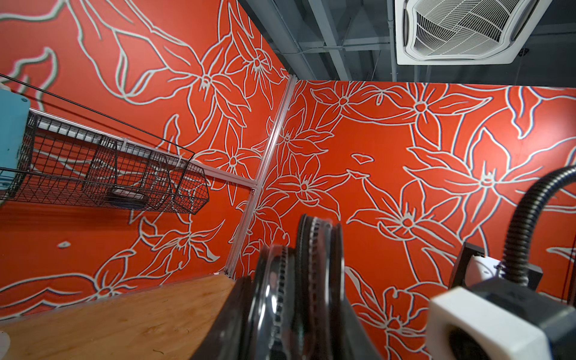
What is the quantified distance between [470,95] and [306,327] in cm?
88.9

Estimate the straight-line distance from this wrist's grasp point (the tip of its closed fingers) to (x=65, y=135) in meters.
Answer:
0.544

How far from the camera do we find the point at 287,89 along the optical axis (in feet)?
3.337

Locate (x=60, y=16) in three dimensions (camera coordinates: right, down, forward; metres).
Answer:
(-0.425, -0.270, 0.369)

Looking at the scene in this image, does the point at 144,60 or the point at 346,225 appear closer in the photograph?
the point at 144,60

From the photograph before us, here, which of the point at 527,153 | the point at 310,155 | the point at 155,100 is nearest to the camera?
the point at 155,100

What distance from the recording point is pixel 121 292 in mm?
583

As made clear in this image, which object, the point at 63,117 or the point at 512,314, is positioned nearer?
the point at 512,314

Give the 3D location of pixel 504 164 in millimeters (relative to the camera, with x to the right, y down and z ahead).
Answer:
(624, -27, 591)

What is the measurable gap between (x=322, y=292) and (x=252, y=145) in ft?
2.886

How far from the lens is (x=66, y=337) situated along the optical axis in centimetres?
41.7

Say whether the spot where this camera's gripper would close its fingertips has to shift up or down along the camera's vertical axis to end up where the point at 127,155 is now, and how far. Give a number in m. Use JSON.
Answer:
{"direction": "up", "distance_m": 0.095}

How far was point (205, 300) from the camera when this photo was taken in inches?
26.39

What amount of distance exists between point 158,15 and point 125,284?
693 millimetres

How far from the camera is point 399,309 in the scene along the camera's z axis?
63.2 centimetres

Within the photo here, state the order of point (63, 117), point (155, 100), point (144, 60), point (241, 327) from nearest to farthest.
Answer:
point (241, 327), point (63, 117), point (144, 60), point (155, 100)

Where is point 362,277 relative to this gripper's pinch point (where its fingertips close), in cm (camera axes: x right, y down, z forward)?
(24.7, 28.6, 60.5)

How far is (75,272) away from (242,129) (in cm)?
62.2

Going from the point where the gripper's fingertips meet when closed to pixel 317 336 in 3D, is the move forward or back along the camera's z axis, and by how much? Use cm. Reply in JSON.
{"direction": "back", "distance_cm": 3.3}

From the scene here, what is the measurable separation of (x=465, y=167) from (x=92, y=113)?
100.1cm

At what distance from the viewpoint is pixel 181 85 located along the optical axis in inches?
23.14

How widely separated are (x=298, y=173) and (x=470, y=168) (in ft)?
1.952

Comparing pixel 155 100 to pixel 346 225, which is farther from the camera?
pixel 346 225

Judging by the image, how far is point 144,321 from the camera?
0.513 meters

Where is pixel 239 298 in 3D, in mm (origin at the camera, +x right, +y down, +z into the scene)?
(-18, 40, 70)

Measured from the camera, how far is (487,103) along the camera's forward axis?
64.0 centimetres

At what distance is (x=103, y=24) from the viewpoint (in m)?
0.418
